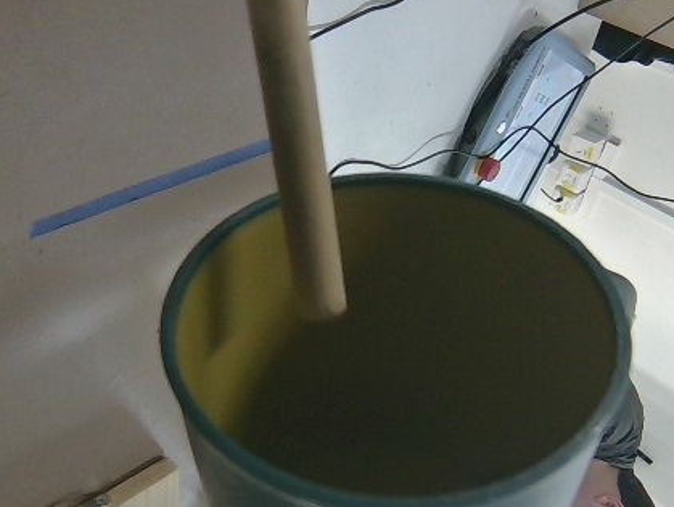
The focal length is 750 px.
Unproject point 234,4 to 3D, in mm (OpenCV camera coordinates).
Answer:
(-58, -140, 431)

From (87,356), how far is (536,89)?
0.68 m

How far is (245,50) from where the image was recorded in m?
0.46

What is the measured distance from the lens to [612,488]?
151.7cm

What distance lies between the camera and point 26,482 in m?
0.50

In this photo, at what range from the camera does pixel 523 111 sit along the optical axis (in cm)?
95.5

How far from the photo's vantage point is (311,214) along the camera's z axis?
0.13 metres

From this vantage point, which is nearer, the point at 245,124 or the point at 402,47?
the point at 245,124

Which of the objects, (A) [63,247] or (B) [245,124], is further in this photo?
(B) [245,124]

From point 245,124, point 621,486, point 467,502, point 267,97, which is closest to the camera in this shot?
point 467,502

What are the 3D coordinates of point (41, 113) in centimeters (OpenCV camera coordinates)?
(-14.6, -6.9, 37.5)

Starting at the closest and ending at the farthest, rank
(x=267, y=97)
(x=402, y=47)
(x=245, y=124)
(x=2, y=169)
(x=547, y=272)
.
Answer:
(x=267, y=97) → (x=547, y=272) → (x=2, y=169) → (x=245, y=124) → (x=402, y=47)

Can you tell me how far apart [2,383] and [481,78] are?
2.113 ft

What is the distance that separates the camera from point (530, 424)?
0.504 ft

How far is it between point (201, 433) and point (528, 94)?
2.956 ft

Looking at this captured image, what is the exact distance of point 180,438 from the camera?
0.62 meters

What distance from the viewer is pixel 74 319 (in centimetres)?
46.1

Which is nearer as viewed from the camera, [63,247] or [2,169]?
[2,169]

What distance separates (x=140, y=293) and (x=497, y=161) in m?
0.55

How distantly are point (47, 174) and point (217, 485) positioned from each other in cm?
32.0

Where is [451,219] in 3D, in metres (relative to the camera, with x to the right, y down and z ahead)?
(0.023, -0.007, 0.153)

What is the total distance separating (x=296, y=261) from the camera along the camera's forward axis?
0.448 feet

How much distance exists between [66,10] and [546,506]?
1.090 feet
